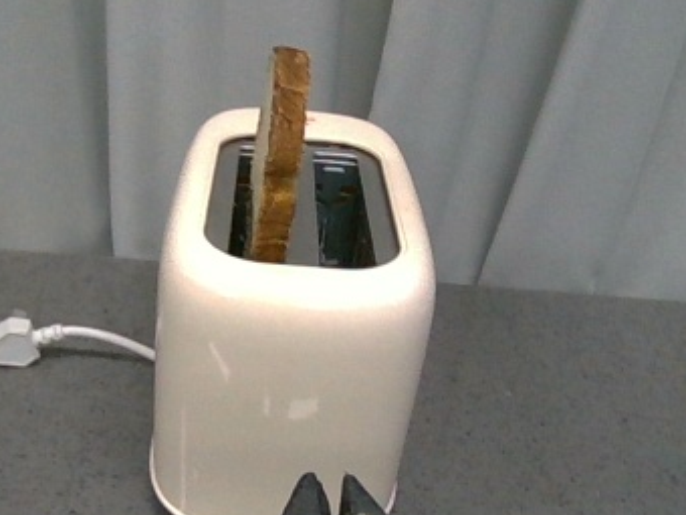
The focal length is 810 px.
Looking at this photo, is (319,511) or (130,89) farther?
(130,89)

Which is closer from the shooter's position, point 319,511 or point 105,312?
point 319,511

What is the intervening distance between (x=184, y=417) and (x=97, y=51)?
336mm

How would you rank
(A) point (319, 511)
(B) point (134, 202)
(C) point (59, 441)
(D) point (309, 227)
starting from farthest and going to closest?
(B) point (134, 202), (C) point (59, 441), (D) point (309, 227), (A) point (319, 511)

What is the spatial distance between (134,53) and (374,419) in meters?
0.343

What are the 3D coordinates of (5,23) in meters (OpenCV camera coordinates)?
(-0.237, -0.165, 0.563)

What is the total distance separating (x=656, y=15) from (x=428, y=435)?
1.028 feet

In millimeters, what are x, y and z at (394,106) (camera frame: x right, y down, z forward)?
(35, -106, 598)

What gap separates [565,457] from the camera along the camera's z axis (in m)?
0.514

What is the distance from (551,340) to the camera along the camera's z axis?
63.3 cm

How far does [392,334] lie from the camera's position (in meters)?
0.353

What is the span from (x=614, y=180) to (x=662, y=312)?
0.129m

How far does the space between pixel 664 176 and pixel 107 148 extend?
0.428m

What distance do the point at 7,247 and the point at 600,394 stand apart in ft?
1.570

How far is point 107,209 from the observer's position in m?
0.653

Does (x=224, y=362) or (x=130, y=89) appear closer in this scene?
(x=224, y=362)

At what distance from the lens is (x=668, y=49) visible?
0.589 m

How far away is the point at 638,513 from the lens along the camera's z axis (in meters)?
0.479

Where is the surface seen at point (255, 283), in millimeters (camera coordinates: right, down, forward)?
(-37, 11, 338)

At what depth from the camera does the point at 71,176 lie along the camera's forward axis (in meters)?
0.631

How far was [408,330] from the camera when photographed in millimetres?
358

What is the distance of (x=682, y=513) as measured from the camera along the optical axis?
1.591ft

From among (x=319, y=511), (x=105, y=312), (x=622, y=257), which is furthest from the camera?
(x=622, y=257)
